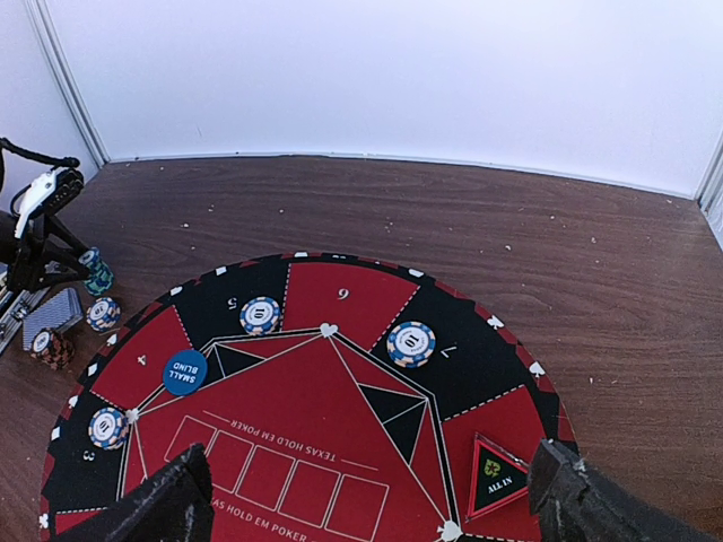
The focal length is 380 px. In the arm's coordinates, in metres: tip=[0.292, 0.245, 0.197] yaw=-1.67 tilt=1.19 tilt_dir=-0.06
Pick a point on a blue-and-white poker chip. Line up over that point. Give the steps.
Blue-and-white poker chip: pixel (410, 341)
Going straight down, the gripper lands at: (398, 530)
Error right in the picture ≈ 0.017 m
Error up in the picture ≈ 0.154 m
Picture right, in the arm's axes = (cos(yaw), sin(yaw)) = (cos(-1.67), sin(-1.67)) = (-0.099, -0.995)
Picture up, in the arm's axes = (-sin(yaw), cos(yaw)) = (0.995, -0.099)
Move = error right × picture right + error up × picture up = 0.017 × (-0.099, -0.995) + 0.154 × (0.995, -0.099) = (0.152, -0.032) m
New position = tip + move = (0.292, 0.245) + (0.152, -0.032) = (0.444, 0.213) m
Length of the move = √(0.152² + (-0.032)²) = 0.155 m
Already lined up (within 0.02 m)? 0.155 ≥ 0.02, so no
